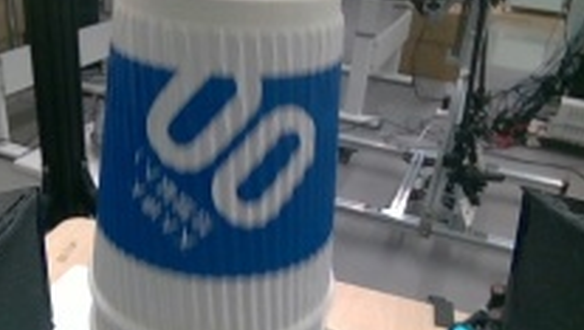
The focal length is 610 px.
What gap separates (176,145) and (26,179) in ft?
6.944

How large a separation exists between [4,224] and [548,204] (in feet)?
0.262

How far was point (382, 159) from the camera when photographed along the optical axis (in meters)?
2.525

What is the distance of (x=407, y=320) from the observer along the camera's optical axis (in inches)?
24.74

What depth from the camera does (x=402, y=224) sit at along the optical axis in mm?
1977

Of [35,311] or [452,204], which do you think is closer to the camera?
[35,311]

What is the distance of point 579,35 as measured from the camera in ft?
9.603

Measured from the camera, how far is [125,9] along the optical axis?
150mm

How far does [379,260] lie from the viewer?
6.129 ft

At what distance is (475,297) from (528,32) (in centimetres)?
388.9

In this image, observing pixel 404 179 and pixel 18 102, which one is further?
pixel 18 102

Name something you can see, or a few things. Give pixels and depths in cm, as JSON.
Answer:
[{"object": "top cup", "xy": [224, 125], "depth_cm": 14.7}]

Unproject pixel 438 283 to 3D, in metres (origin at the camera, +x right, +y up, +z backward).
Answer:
(0.414, -0.343, -1.791)

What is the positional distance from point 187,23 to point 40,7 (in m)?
1.285

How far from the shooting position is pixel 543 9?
5.643m

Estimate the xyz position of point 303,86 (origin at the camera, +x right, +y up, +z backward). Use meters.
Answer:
(0.002, 0.019, -0.152)

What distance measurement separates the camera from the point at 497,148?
2.821 meters

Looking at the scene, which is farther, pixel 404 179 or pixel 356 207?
pixel 404 179
